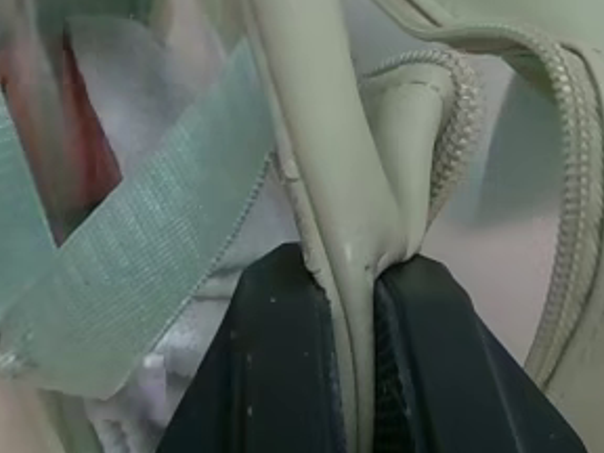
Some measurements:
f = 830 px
From this vantage point, how far off is the surface at (x=189, y=131)? Tell me briefly.

Depth: 11 centimeters.

How far away does the surface at (x=600, y=147) sit from the point where this was shot? Tell me briefly.

Approximately 10 centimeters.

what is distance of the surface at (x=313, y=32) to the camera
Tell me briefly.

10 centimeters, roughly.

Find the depth of the surface at (x=42, y=72). Answer in a sentence.

The camera is 20 centimeters from the surface at (x=42, y=72).

Depth to the surface at (x=470, y=87), please. Tell me briefly.

Roughly 10 centimeters from the viewpoint.

How far back from the lens is the surface at (x=248, y=189)? Answer in a sentence.

That's 11 centimeters.

